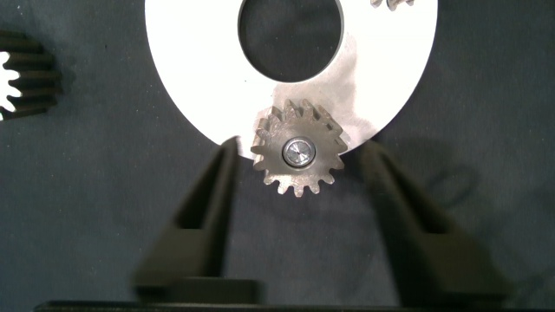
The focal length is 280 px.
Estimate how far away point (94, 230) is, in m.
0.17
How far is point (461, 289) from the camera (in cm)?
6.5
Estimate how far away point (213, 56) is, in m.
0.14
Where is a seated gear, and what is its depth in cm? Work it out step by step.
Pixel: (298, 152)
Edges: (276, 180), (324, 109)
Apparent size = √((324 − 276)² + (180 − 109)²) = 86 px
Real size ≈ 3.7 cm
Distance = focal length × real size ÷ apparent size = 280 × 3.7 ÷ 86 = 12.0 cm
